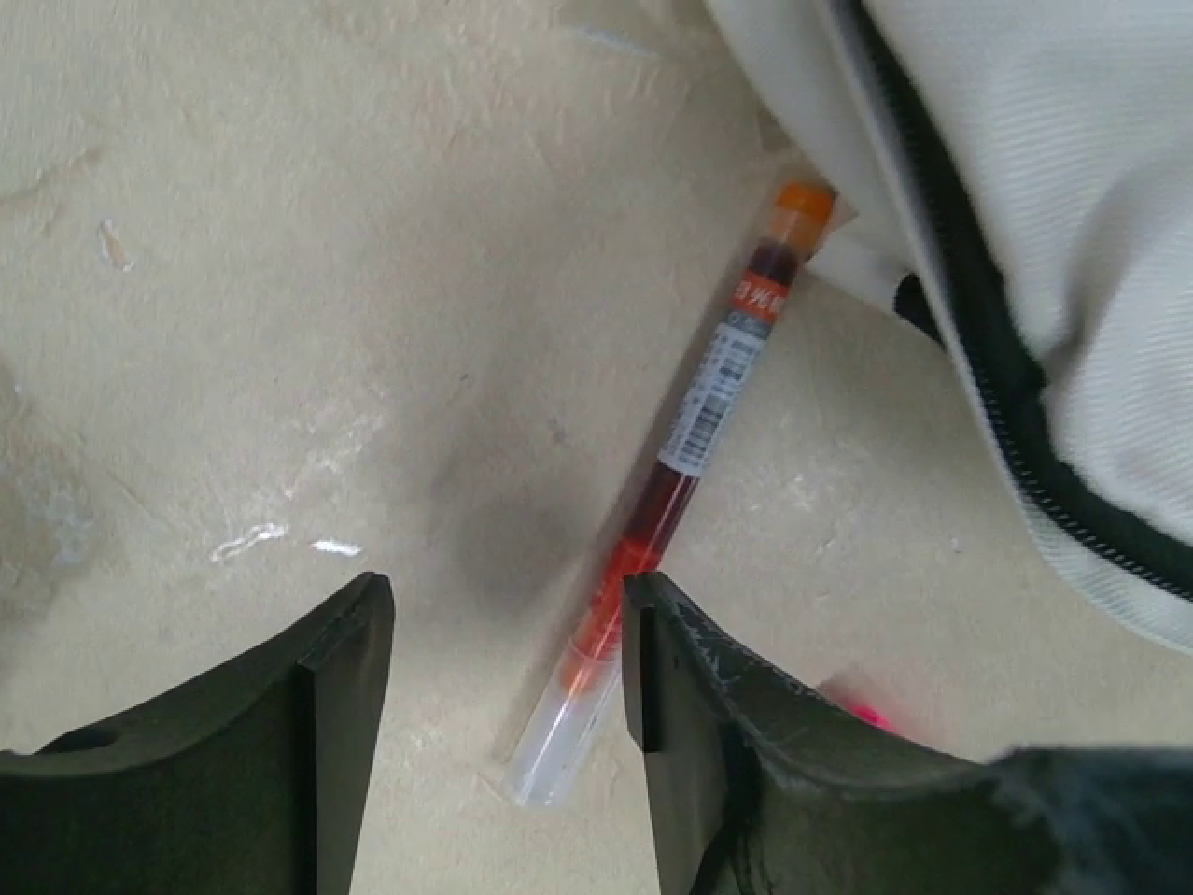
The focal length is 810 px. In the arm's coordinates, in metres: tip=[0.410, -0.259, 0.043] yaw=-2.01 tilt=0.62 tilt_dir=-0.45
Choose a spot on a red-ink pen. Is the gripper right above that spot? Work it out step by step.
Red-ink pen: pixel (699, 413)
Where the gripper would land: (521, 548)
Offset right in the picture ≈ 0.036 m
Offset up in the picture ≈ 0.030 m
Picture right, in the arm's axes = (cos(yaw), sin(yaw)) = (cos(-2.01), sin(-2.01)) = (-0.425, -0.905)
Picture up, in the arm's axes = (-sin(yaw), cos(yaw)) = (0.905, -0.425)
Move = offset right * picture right + offset up * picture up = 0.036 * (-0.425, -0.905) + 0.030 * (0.905, -0.425) = (0.012, -0.045) m
Goal = tip + move = (0.410, -0.259) + (0.012, -0.045) = (0.422, -0.304) m
Distance to move = sqrt(0.012^2 + (-0.045)^2) = 0.047 m
Lined up (within 0.02 m)? 0.047 >= 0.02, so no
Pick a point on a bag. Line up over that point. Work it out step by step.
Bag: pixel (1139, 245)
Where the gripper would land: (521, 548)
Offset right in the picture ≈ 0.079 m
Offset up in the picture ≈ 0.062 m
Picture right, in the arm's axes = (cos(yaw), sin(yaw)) = (cos(-2.01), sin(-2.01)) = (-0.425, -0.905)
Picture up, in the arm's axes = (-sin(yaw), cos(yaw)) = (0.905, -0.425)
Move = offset right * picture right + offset up * picture up = 0.079 * (-0.425, -0.905) + 0.062 * (0.905, -0.425) = (0.023, -0.098) m
Goal = tip + move = (0.410, -0.259) + (0.023, -0.098) = (0.433, -0.357) m
Distance to move = sqrt(0.023^2 + (-0.098)^2) = 0.101 m
Lined up before moving (within 0.02 m)? 0.101 >= 0.02, so no
